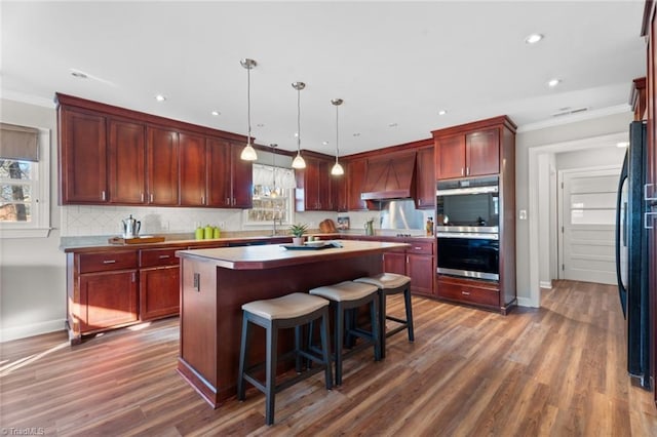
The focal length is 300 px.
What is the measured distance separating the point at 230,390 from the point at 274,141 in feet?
12.7

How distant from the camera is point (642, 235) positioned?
7.21 feet

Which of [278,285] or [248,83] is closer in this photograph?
[278,285]

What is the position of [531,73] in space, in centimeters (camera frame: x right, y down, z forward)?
(181, -130, 271)

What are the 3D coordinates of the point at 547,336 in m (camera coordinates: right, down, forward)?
(2.27, 1.23, 3.15)

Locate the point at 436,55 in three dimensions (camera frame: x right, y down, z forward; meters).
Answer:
(0.87, -1.30, 2.43)

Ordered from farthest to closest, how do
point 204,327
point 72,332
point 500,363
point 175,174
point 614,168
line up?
point 614,168 → point 175,174 → point 72,332 → point 500,363 → point 204,327

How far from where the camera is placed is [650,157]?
2025mm

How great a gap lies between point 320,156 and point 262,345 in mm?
4331

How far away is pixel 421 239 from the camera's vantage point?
468 cm

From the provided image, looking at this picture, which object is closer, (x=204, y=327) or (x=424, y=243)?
(x=204, y=327)

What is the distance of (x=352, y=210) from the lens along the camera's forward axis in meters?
6.24

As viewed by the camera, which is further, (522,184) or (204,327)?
(522,184)

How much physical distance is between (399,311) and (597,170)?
4603mm

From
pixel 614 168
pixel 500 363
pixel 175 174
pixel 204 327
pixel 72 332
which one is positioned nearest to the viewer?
pixel 204 327

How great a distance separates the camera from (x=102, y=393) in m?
2.14

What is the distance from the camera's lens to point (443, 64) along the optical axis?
2562 mm

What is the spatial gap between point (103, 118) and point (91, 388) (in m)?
2.80

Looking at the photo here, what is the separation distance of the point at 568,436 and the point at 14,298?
190 inches

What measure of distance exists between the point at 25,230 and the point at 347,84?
145 inches

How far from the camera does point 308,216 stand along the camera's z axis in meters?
6.20

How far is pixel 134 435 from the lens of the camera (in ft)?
5.66

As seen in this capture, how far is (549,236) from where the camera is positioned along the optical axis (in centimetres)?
572
